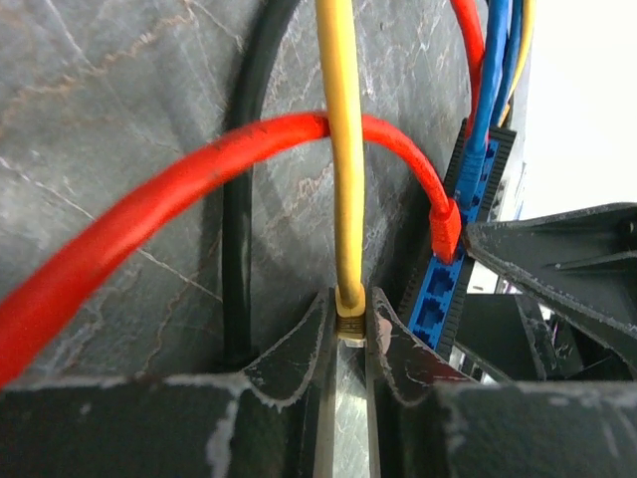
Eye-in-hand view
<question>closer one? the spot at (x=588, y=361) / the spot at (x=569, y=95)</question>
<answer>spot at (x=588, y=361)</answer>
<question>What's the difference between how far the spot at (x=567, y=275) is and how far the spot at (x=51, y=127) is from the camera? I need it in mm. Leave out the unit.</question>
<answer>101</answer>
<question>Taking depth into account, what's the distance between the spot at (x=569, y=95) and the spot at (x=51, y=127)? I need it in mm. Leave out the unit.</question>
<answer>639</answer>
<question>Depth-wise, which is further back, the spot at (x=488, y=358) or the spot at (x=462, y=262)?</question>
<answer>spot at (x=488, y=358)</answer>
<question>Quick one: depth of the spot at (x=446, y=296)? I need it in mm. Leave out the unit.</question>
<answer>172</answer>
<question>I'd like to know the distance between the spot at (x=588, y=361) and the spot at (x=567, y=275). I need it in mm. Leave out the unit.</question>
<answer>81</answer>
